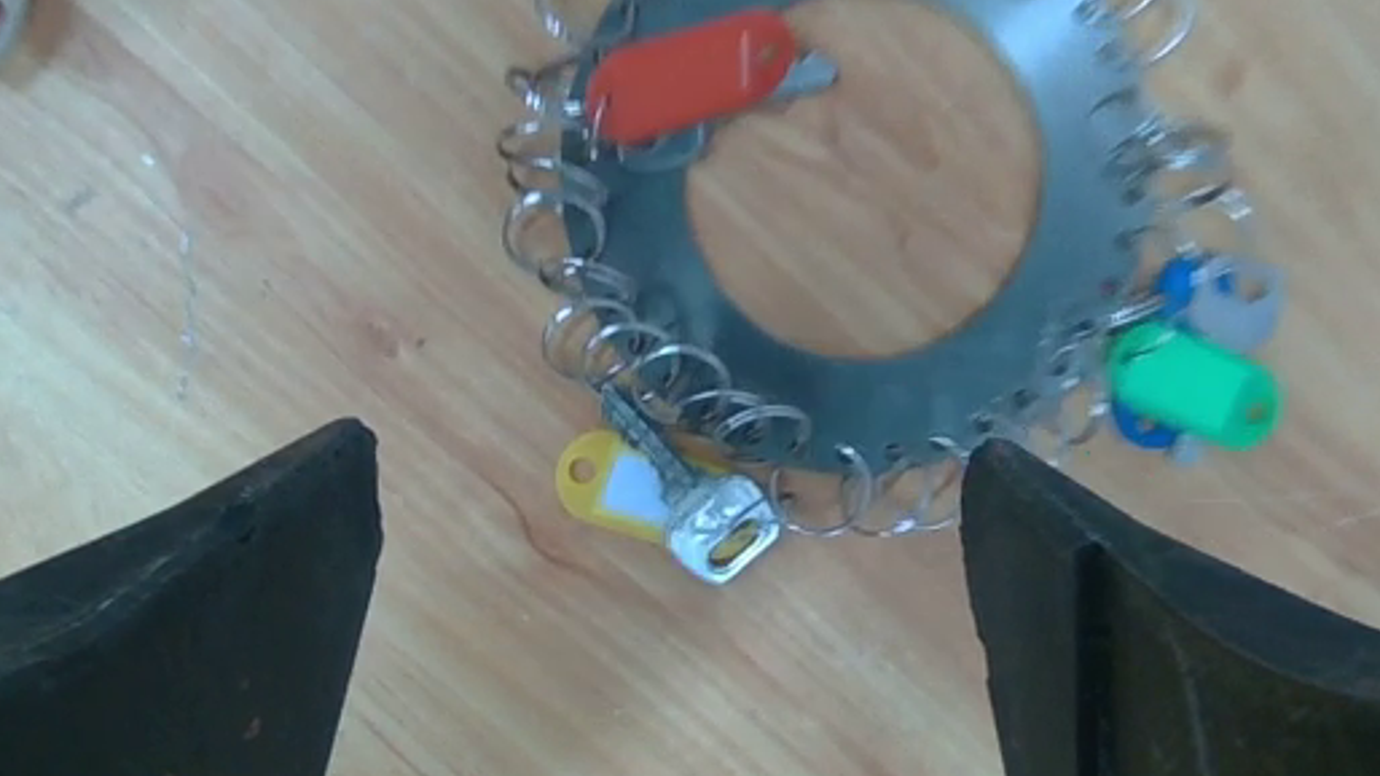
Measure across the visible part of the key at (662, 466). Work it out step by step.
Physical size ≈ 5.2 cm
Opposite edges: (599, 403), (752, 556)
Size in the image = sqrt((752 - 599)^2 + (556 - 403)^2) = 216 px
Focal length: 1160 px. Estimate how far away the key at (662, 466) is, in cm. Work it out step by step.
Depth = focal length * physical size / size in the image = 1160 * 5.2 / 216 = 27.9 cm
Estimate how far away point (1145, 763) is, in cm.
8.4
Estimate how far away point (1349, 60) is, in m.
0.28
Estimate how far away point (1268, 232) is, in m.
0.28
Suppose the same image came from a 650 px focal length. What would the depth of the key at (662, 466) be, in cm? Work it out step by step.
Depth = focal length * physical size / size in the image = 650 * 5.2 / 216 = 15.6 cm
